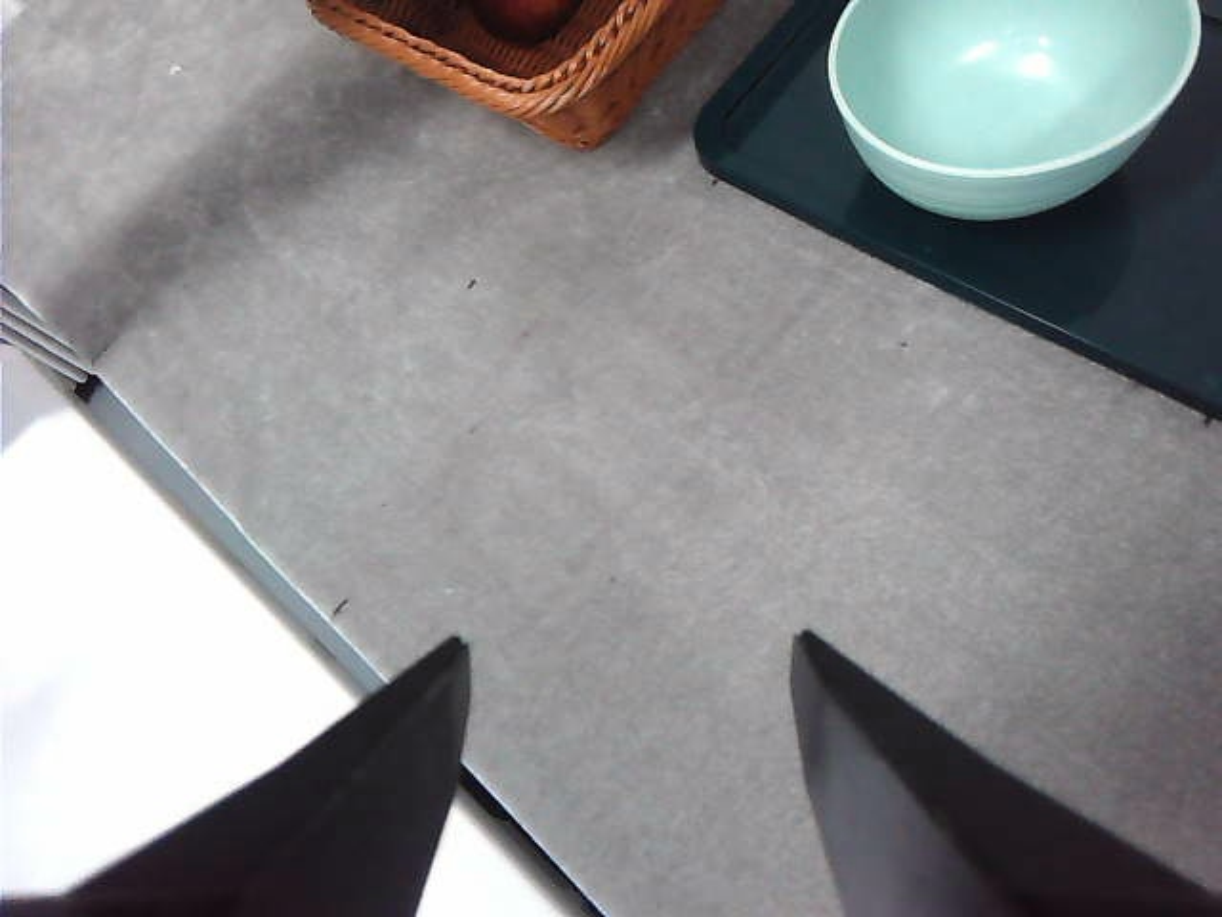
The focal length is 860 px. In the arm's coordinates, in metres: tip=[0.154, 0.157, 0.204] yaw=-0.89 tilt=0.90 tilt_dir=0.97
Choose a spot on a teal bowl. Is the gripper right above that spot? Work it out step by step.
Teal bowl: pixel (990, 109)
Going straight down, the gripper lands at: (810, 798)
Gap right in the image: about 0.098 m
Gap up in the image: about 0.263 m
Image right, in the arm's axes = (cos(yaw), sin(yaw)) = (cos(-0.89), sin(-0.89)) = (0.629, -0.777)
Image up, in the arm's axes = (-sin(yaw), cos(yaw)) = (0.777, 0.629)
Move = gap right * image right + gap up * image up = 0.098 * (0.629, -0.777) + 0.263 * (0.777, 0.629) = (0.266, 0.089) m
Target = tip + move = (0.154, 0.157) + (0.266, 0.089) = (0.420, 0.246) m
Distance to move = sqrt(0.266^2 + 0.089^2) = 0.280 m
Lined up (within 0.02 m)? 0.280 >= 0.02, so no
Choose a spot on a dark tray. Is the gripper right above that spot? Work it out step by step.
Dark tray: pixel (1114, 276)
Going straight down, the gripper lands at: (810, 798)
Gap right in the image: about 0.126 m
Gap up in the image: about 0.176 m
Image right, in the arm's axes = (cos(yaw), sin(yaw)) = (cos(-0.89), sin(-0.89)) = (0.629, -0.777)
Image up, in the arm's axes = (-sin(yaw), cos(yaw)) = (0.777, 0.629)
Move = gap right * image right + gap up * image up = 0.126 * (0.629, -0.777) + 0.176 * (0.777, 0.629) = (0.216, 0.013) m
Target = tip + move = (0.154, 0.157) + (0.216, 0.013) = (0.370, 0.170) m
Distance to move = sqrt(0.216^2 + 0.013^2) = 0.216 m
Lined up (within 0.02 m)? 0.216 >= 0.02, so no
